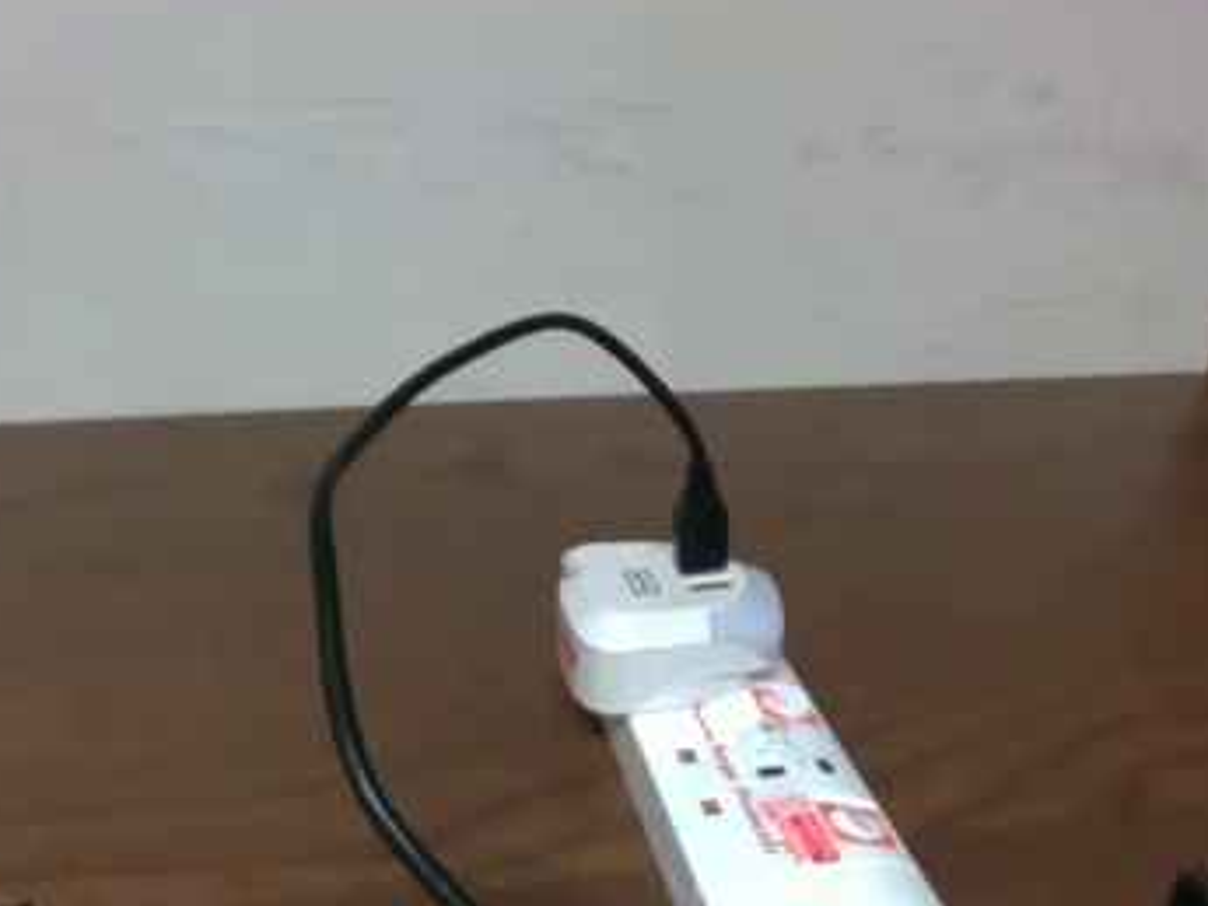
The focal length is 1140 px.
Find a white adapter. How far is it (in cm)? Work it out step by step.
Pixel: (674, 638)
Opposite edges: (561, 629), (782, 629)
Span in the image = 782 - 561 = 221 px
Physical span: about 7.0 cm
Depth = focal length * physical span / span in the image = 1140 * 7.0 / 221 = 36.1 cm
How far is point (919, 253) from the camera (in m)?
0.640
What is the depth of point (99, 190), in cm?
54.1
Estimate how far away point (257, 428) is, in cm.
59.4
